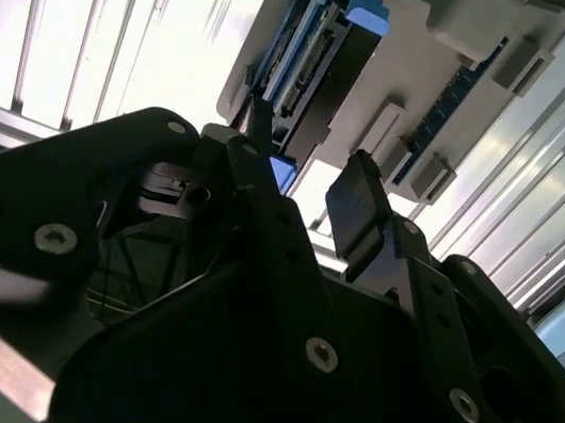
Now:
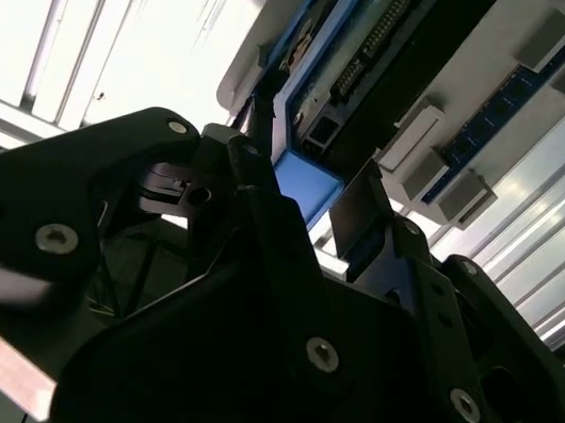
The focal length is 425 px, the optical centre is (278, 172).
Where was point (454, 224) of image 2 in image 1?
[424, 200]
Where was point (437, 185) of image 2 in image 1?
[404, 169]
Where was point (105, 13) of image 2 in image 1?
[122, 50]
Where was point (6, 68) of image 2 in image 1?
[48, 99]
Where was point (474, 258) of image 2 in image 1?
[450, 230]
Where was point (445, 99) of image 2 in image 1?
[404, 97]
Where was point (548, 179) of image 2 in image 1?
[505, 157]
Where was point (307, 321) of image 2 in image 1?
on the gripper
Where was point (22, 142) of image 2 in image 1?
hidden
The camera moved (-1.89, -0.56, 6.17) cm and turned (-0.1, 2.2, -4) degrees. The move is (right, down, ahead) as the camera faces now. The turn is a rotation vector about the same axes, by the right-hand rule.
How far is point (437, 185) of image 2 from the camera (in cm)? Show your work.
Same point in image 1: (404, 169)
Lens distortion: small
Corrected for the turn = (404, 169) rotated by (0.1, -2.2, 4) degrees = (386, 176)
Disparity in x = 386 - 437 = -51 px
Pixels from centre = 386 - 278 = 108 px
Depth = (focal length * move right - pixels from centre * move ahead) / disparity = (425 * (-1.89) - 108 * 6.17) / (-51) = (-803.25 - 666.36) / (-51) = -1469.61 / (-51) = 28.8 cm
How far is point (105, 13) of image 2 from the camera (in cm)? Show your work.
Same point in image 1: (122, 50)
Lens distortion: small
Corrected for the turn = (122, 50) rotated by (0.1, -2.2, 4) degrees = (112, 36)
Disparity in y = 36 - 13 = 23 px
Pixels from centre = 36 - 172 = -136 px
Depth = (focal length * move down - pixels from centre * move ahead) / disparity = (425 * (-0.56) - (-136) * 6.17) / 23 = (-238 - (-839.12)) / 23 = 601.12 / 23 = 26.1 cm
